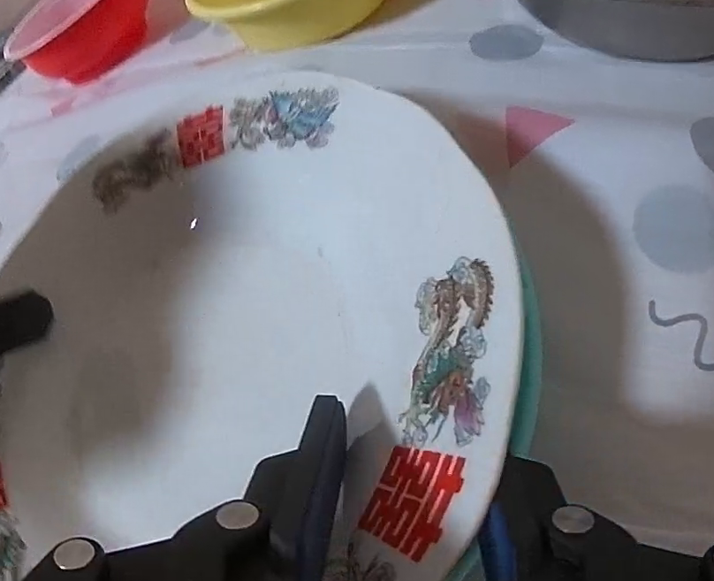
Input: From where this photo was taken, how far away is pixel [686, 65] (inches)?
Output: 6.6
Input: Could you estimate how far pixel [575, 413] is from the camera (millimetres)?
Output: 131
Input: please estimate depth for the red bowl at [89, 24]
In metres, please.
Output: 0.272
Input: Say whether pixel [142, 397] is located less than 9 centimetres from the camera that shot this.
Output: Nope
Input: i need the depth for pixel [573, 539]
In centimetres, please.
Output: 7.0
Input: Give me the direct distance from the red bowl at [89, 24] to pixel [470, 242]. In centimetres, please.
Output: 28.5
